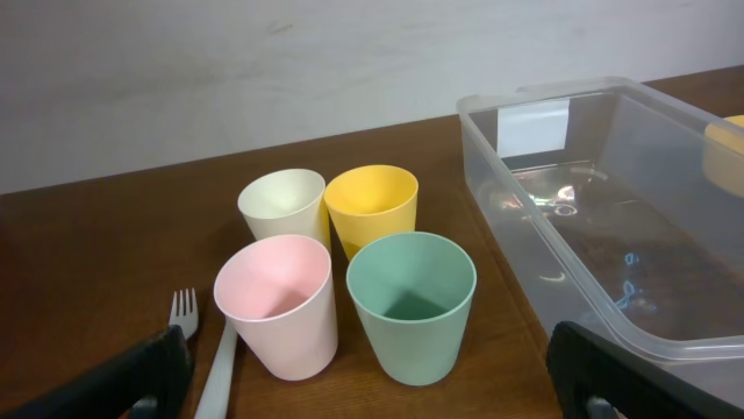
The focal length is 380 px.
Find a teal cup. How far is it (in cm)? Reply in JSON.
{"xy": [412, 269], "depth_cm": 26.8}
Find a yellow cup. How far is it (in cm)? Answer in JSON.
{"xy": [373, 191], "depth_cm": 34.6}
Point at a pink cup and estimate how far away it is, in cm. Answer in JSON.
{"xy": [274, 283], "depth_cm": 28.4}
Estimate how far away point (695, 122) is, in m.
0.32
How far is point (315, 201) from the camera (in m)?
0.30
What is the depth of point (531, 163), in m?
0.45
